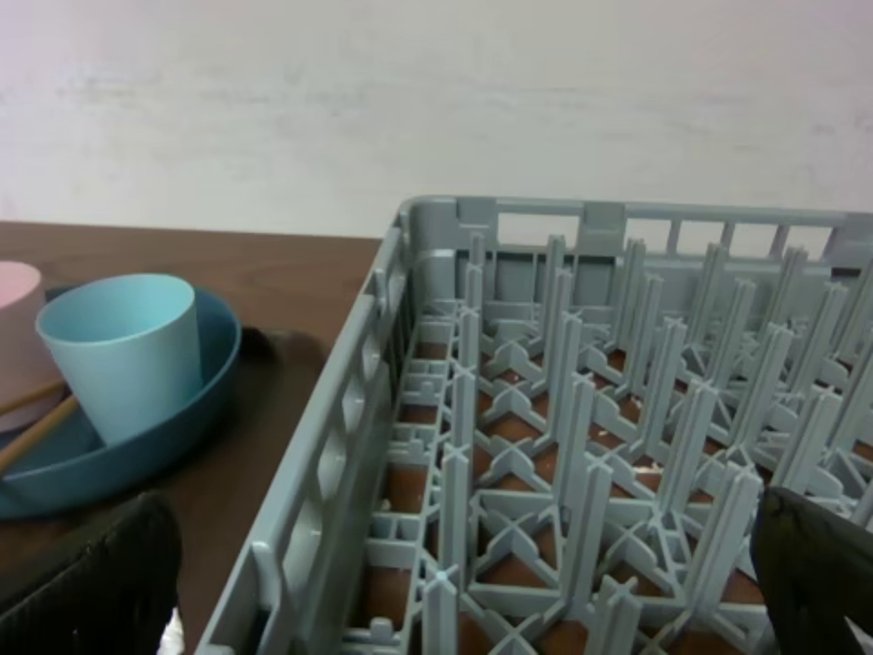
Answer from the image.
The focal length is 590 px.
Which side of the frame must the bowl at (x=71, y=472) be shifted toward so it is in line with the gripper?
right
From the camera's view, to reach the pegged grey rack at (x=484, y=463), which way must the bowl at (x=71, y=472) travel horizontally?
right
